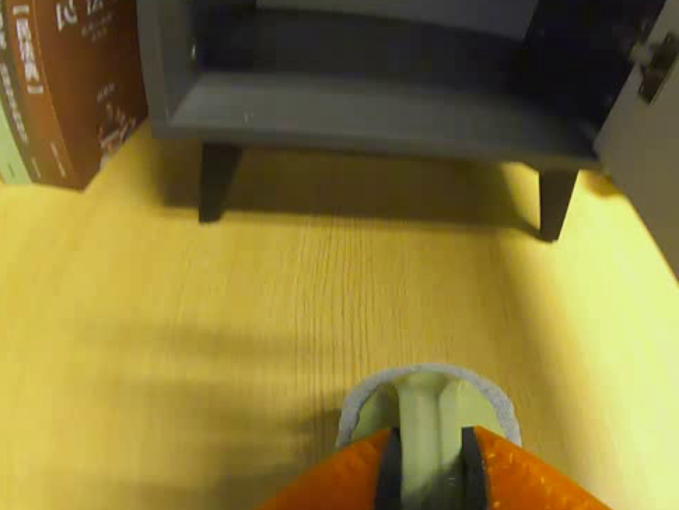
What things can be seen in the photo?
A small dark grey cabinet, books, a pale green rounded object with a grey rim, and orange gripper fingers
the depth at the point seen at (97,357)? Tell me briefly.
29.4 centimetres from the camera.
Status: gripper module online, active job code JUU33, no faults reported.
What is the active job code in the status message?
JUU33
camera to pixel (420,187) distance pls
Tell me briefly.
I'd estimate 44.8 centimetres.
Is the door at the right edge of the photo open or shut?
Open
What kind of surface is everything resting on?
A light wood-grain surface
